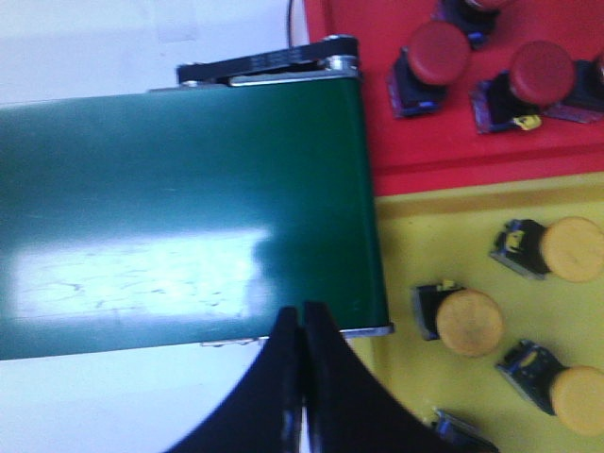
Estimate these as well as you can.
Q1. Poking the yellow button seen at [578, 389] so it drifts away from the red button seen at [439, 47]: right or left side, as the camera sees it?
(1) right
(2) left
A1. (2) left

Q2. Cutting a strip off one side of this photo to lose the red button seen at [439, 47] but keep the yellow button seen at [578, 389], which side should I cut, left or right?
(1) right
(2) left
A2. (2) left

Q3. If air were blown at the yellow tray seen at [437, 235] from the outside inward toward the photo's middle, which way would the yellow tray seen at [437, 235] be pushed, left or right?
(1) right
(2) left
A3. (2) left

